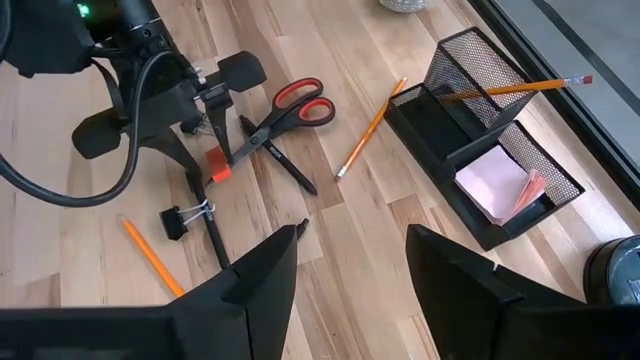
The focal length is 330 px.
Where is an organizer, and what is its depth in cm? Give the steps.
Pixel: (447, 130)
Edges: (431, 65), (545, 217)
Apparent size = √((545 - 431)² + (217 - 65)²) = 190 px
True size ≈ 20.8 cm
Distance = focal length × true size / apparent size = 330 × 20.8 / 190 = 36.1 cm
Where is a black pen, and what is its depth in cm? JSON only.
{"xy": [250, 129], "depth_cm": 39.9}
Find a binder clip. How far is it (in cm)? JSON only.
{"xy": [172, 216], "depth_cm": 34.4}
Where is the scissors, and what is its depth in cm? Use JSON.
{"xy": [290, 116], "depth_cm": 40.2}
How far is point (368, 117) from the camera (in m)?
0.419
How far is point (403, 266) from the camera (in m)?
0.342
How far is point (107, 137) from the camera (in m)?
0.279
